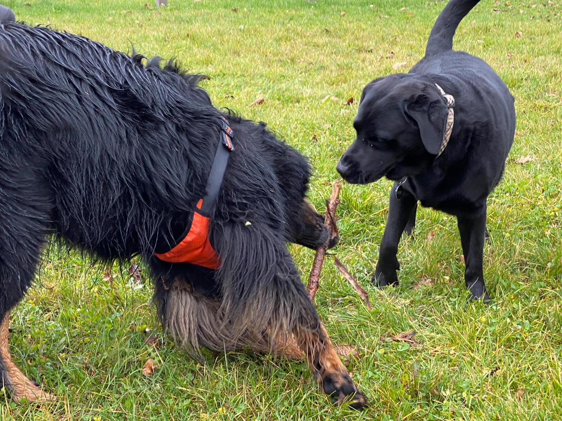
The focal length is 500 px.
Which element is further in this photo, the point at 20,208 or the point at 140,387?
the point at 140,387

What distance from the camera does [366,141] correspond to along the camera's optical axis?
266 cm

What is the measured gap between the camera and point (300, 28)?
30.2 feet

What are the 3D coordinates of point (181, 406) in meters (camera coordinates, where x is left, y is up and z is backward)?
(0.43, -0.85, -2.18)

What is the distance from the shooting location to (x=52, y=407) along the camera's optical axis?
7.11 ft

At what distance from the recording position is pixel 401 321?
265 cm

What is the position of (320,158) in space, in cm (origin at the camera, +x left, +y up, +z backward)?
(-34, 45, -436)

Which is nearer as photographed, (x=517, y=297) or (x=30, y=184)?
(x=30, y=184)

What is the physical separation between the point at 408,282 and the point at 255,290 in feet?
4.39

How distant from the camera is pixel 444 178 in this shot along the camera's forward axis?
2699mm

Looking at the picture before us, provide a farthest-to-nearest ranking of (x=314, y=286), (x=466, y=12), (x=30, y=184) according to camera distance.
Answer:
(x=466, y=12)
(x=314, y=286)
(x=30, y=184)

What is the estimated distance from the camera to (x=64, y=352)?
2.53m

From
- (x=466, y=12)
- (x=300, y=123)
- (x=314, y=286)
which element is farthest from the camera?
(x=300, y=123)

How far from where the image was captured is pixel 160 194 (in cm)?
191

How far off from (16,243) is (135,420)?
0.91 m

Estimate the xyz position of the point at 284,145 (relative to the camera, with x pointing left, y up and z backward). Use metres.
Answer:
(-0.02, 0.29, -2.25)

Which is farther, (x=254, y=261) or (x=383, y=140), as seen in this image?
(x=383, y=140)

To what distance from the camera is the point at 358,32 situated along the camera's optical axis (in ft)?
29.6

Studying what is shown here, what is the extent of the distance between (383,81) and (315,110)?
2682mm

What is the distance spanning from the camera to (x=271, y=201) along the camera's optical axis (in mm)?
2066

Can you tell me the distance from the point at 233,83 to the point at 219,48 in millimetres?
1911

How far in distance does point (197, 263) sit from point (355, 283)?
937mm

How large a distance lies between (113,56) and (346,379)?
165 centimetres
